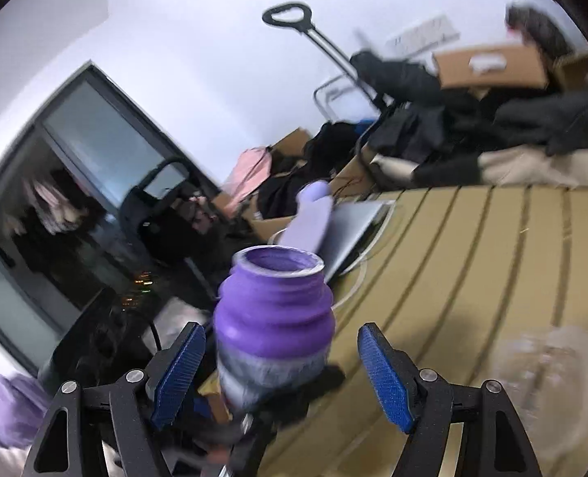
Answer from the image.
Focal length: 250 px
[request] The surface at [217, 197] and the surface at [337, 399]: which is further from the camera?
[reply] The surface at [217, 197].
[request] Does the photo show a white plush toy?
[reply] No
